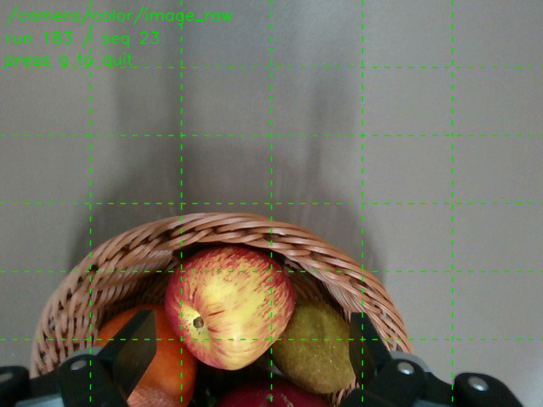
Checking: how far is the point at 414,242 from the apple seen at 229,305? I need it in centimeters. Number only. 15.7
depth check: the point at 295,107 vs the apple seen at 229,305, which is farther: point at 295,107
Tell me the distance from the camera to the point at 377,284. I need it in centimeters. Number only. 18.8
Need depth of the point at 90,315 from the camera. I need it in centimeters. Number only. 20.8
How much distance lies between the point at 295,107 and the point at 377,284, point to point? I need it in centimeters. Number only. 12.5
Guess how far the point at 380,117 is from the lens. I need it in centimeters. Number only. 22.6
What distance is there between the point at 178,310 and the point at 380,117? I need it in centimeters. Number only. 17.9
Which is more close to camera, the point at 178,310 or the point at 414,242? point at 178,310
